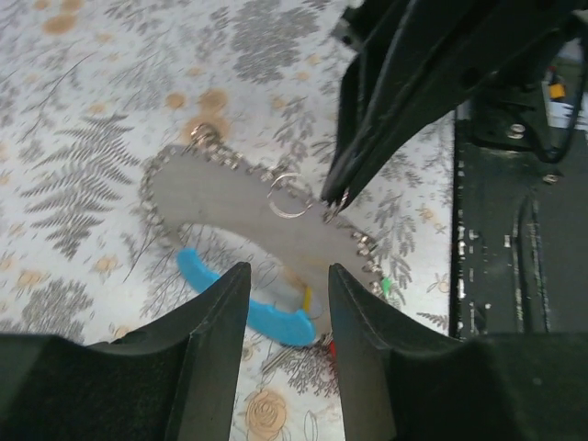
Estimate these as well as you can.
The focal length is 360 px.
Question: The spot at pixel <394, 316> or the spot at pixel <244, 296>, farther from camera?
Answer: spot at pixel <244, 296>

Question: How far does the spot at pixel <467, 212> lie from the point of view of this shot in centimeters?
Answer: 30

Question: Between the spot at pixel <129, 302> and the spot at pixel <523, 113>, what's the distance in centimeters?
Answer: 39

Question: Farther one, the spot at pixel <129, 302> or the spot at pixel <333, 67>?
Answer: spot at pixel <333, 67>

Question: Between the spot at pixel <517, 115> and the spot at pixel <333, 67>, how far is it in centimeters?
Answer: 19

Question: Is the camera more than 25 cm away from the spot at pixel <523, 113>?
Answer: Yes

